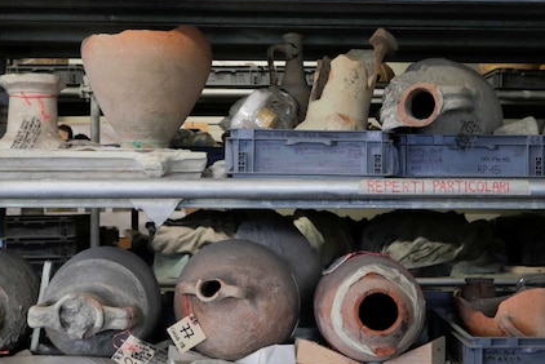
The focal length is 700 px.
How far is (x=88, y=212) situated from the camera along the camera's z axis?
4.67 meters

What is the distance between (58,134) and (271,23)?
0.92m

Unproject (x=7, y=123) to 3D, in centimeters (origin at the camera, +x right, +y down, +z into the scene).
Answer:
(-101, -23, 287)

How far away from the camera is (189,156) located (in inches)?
95.2

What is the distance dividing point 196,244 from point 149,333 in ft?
1.54

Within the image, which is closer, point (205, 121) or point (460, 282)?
point (460, 282)

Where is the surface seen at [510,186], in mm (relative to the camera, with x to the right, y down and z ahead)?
(781, 14, 2235)

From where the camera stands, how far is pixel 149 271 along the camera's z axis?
8.74ft

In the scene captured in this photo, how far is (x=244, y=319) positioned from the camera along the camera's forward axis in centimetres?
236

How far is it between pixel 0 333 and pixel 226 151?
97cm

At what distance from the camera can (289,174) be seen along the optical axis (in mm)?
2363

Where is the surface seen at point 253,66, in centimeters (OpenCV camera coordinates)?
(-12, -76, 472)

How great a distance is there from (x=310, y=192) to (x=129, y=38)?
0.87 m

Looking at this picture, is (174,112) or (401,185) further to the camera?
(174,112)

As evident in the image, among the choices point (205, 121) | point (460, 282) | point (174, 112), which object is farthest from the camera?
point (205, 121)

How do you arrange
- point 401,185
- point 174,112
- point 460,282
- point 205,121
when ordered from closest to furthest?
point 401,185, point 174,112, point 460,282, point 205,121

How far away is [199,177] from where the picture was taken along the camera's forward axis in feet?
7.78

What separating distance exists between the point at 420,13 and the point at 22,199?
1.59 m

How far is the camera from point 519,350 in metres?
2.21

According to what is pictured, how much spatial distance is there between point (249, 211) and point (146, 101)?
62 cm

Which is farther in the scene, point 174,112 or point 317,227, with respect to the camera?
point 317,227

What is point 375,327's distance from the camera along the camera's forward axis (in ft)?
8.08

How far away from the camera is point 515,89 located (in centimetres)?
496
